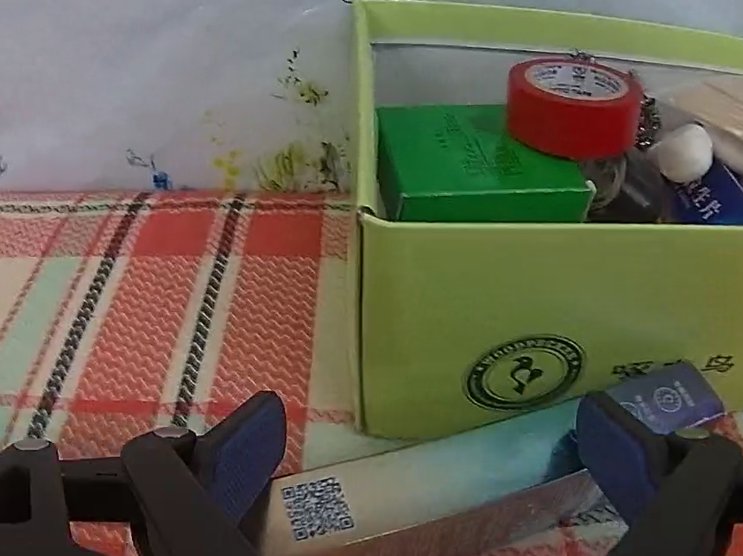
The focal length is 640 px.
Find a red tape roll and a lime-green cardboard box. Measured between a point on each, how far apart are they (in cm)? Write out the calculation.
Red tape roll: pixel (571, 106), depth ≈ 19.7 cm
Lime-green cardboard box: pixel (656, 320), depth ≈ 17.2 cm
Offset in the image plane ≈ 6.8 cm
Depth offset = 19.7 − 17.2 = 2.5 cm
Straight-line distance = √(offset in the image plane² + depth offset²) = √(6.8² + 2.5²) = 7.2 cm
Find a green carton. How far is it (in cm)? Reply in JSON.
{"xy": [475, 169], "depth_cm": 20.0}
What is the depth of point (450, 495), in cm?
13.3
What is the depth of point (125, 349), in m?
0.213
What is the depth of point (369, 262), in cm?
14.9
